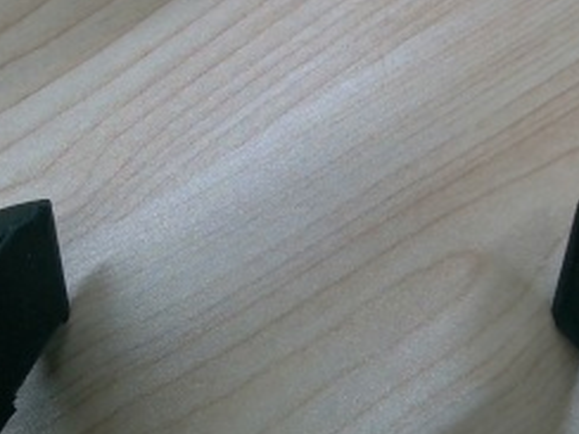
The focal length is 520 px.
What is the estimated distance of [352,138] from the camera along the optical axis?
0.367 ft

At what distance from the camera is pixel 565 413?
0.295 feet

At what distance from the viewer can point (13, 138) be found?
0.359ft

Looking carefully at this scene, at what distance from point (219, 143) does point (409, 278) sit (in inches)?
1.90

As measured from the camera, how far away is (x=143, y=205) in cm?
10.4

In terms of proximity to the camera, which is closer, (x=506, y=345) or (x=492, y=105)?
(x=506, y=345)

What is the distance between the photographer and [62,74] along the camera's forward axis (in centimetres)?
11.7

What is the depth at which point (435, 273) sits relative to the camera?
100 mm

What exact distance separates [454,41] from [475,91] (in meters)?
0.015

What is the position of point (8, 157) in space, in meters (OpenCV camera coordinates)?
(-0.060, -0.013, 0.107)

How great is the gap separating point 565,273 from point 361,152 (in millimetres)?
46

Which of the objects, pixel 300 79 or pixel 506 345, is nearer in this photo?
pixel 506 345

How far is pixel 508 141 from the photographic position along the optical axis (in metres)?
0.113

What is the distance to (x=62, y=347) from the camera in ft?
0.301

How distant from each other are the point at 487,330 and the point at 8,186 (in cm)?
9.9

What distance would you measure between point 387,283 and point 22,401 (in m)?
0.070

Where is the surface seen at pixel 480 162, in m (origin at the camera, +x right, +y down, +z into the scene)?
(0.040, -0.011, 0.111)

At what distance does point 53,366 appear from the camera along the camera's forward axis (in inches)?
3.56

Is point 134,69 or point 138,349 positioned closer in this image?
point 138,349

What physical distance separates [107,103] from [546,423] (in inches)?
4.24

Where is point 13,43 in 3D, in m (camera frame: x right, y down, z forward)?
(-0.065, -0.041, 0.120)
